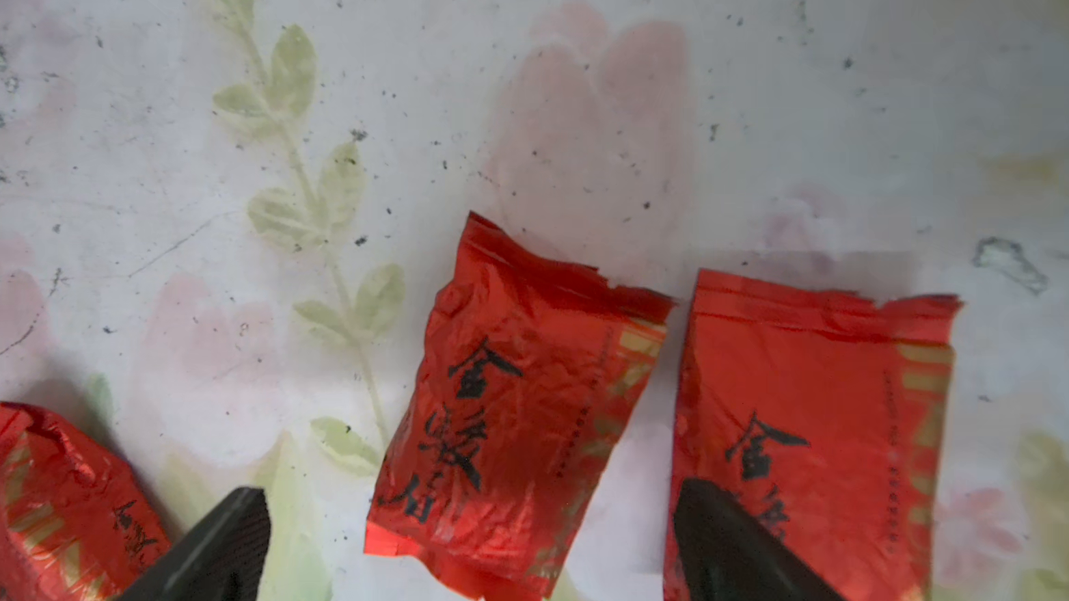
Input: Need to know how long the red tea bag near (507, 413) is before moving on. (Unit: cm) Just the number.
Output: 9
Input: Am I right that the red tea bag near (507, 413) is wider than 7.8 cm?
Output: nope
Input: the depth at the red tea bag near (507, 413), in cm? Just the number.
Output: 11
